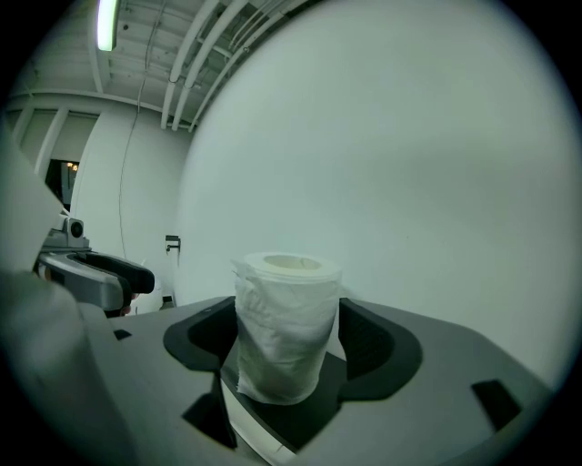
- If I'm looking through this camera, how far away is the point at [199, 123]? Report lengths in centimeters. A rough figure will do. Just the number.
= 145
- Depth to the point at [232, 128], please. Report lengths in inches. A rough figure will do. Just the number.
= 15
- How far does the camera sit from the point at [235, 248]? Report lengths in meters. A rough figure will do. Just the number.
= 0.27
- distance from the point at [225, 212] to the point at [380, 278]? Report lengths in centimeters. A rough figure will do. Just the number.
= 33
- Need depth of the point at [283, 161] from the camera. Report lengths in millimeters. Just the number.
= 203
